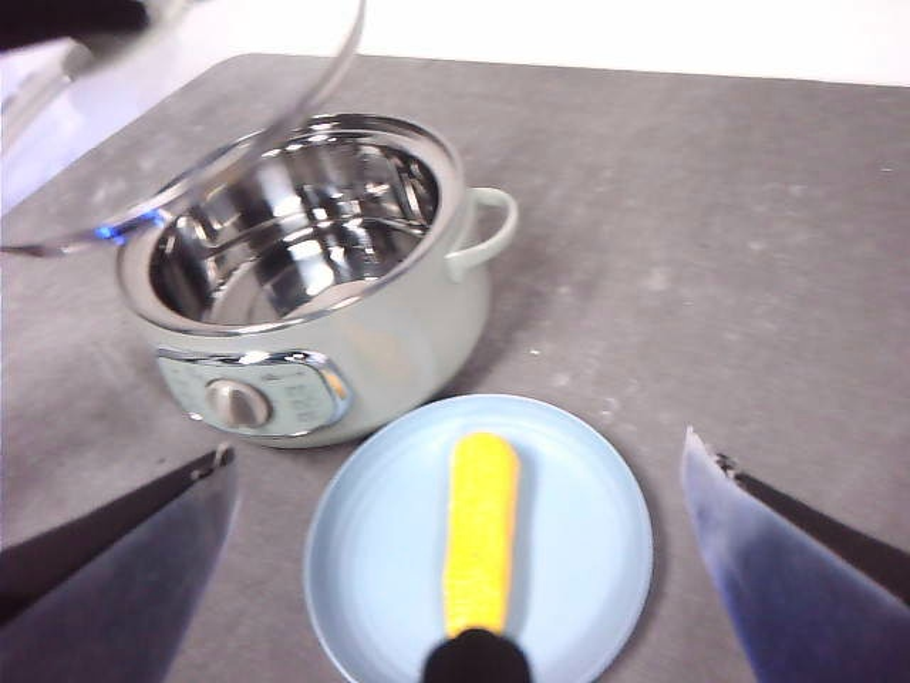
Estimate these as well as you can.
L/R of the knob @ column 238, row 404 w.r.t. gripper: left
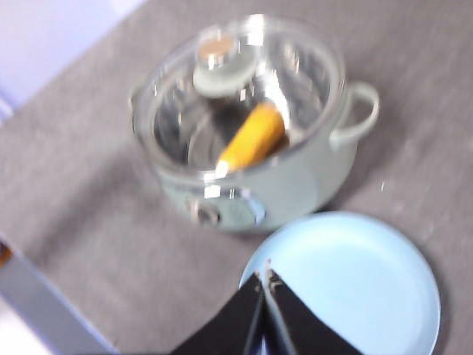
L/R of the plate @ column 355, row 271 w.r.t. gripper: right
